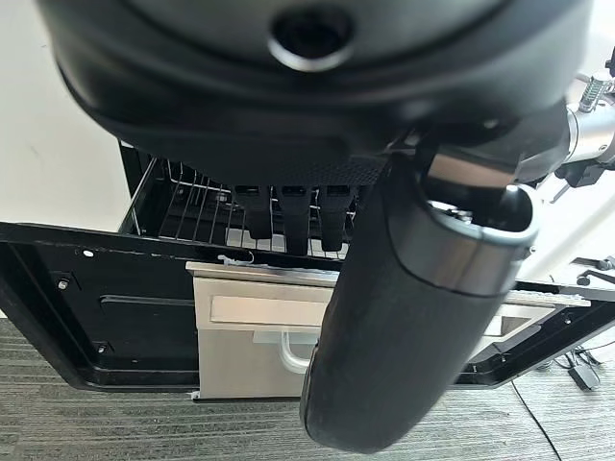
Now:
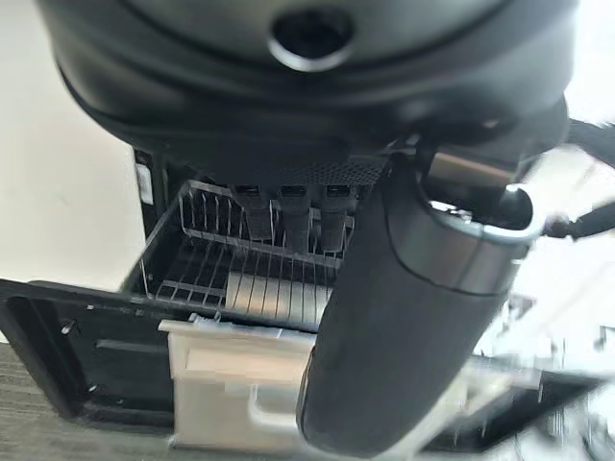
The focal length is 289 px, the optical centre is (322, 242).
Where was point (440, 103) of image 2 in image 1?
on the gripper
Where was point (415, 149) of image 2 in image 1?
on the gripper
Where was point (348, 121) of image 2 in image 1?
on the gripper
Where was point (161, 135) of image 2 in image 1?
on the gripper
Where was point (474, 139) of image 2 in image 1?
on the gripper
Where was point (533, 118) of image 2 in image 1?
on the gripper
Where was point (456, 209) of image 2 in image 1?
on the gripper
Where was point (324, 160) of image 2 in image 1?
on the gripper
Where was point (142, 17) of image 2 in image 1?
on the gripper
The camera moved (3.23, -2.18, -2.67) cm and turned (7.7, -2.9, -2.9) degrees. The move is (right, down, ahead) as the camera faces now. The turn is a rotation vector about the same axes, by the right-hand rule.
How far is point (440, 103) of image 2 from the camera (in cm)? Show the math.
Match in image 1: it moves with the camera, so can't triangulate
Depth by eye ≈ 5.8 cm
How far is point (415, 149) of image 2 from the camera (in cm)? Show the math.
Match in image 1: it moves with the camera, so can't triangulate
Depth by eye ≈ 6.5 cm
